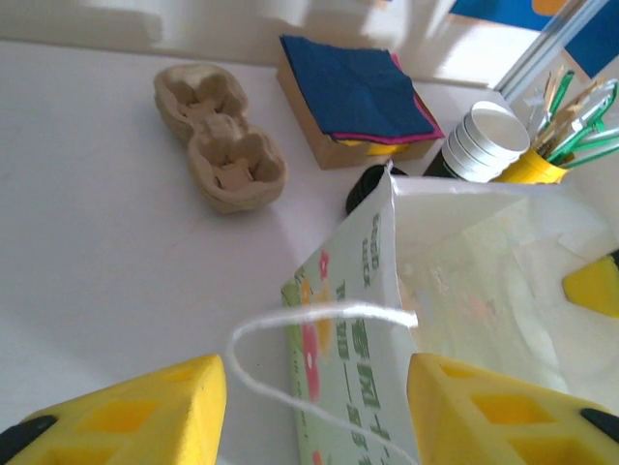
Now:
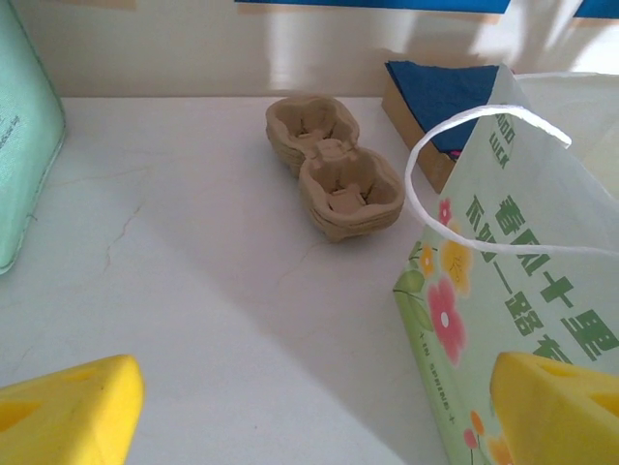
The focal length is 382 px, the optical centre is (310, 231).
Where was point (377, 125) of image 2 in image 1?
[271, 97]
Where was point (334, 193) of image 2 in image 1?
[223, 167]
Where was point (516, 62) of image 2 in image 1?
[402, 47]
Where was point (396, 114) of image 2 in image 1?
[288, 89]
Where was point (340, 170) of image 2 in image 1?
[229, 145]
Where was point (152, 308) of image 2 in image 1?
[30, 283]
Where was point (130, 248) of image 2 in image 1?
[0, 219]
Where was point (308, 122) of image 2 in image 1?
[199, 92]
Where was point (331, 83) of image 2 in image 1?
[226, 48]
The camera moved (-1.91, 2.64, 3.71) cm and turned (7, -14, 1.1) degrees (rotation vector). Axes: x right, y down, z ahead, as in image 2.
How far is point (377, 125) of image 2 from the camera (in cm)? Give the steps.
Same point in image 1: (271, 97)
Lens distortion: small
Corrected for the turn = (271, 97) rotated by (-7, 14, -1.1) degrees = (363, 147)
Disparity in y = 147 − 125 = 22 px
Pixels from centre = 147 − 231 = -84 px
Depth = (focal length × move down − pixels from centre × move ahead) / disparity = (382 × 2.64 − (-84) × 3.71) / 22 = (1008.48 − (-311.64)) / 22 = 1320.12 / 22 = 60.0 cm
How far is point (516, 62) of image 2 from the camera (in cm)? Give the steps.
Same point in image 1: (402, 47)
Lens distortion: small
Corrected for the turn = (402, 47) rotated by (-7, 14, -1.1) degrees = (498, 85)
Disparity in y = 85 − 62 = 23 px
Pixels from centre = 85 − 231 = -146 px
Depth = (focal length × move down − pixels from centre × move ahead) / disparity = (382 × 2.64 − (-146) × 3.71) / 23 = (1008.48 − (-541.66)) / 23 = 1550.14 / 23 = 67.4 cm
